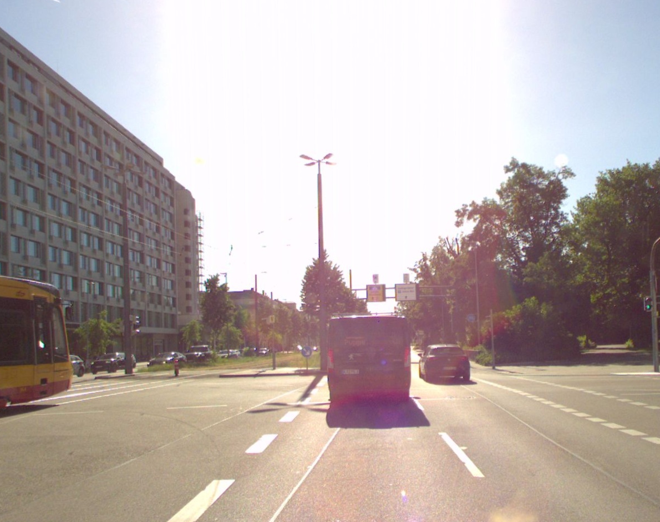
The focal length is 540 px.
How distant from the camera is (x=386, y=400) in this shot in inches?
515

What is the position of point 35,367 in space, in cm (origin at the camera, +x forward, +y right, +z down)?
(1414, -738, 274)

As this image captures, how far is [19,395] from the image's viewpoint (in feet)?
44.0

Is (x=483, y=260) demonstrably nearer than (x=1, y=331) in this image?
No

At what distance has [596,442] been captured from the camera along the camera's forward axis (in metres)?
7.06

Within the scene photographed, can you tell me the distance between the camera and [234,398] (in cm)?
1461

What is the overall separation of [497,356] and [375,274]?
21243mm

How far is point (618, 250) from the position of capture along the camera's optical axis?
48337mm

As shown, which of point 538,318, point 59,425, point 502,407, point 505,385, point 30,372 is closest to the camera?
point 59,425

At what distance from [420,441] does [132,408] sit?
8.31 meters

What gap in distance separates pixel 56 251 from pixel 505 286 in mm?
48418

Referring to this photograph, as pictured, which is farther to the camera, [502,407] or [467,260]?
[467,260]

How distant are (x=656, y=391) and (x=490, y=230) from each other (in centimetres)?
3679

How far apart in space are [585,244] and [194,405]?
53030 mm

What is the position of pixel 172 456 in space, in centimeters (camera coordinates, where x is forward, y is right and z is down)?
(722, -211, 262)

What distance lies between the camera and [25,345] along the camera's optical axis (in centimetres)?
1384

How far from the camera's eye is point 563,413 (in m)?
10.0

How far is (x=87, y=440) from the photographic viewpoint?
29.3 feet

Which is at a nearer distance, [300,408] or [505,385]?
[300,408]

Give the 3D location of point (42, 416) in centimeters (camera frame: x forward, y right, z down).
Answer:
(1209, -623, 342)

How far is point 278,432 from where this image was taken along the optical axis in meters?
8.78

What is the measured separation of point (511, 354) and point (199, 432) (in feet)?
91.1

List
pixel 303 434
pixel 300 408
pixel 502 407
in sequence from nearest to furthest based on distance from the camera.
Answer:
pixel 303 434 < pixel 502 407 < pixel 300 408
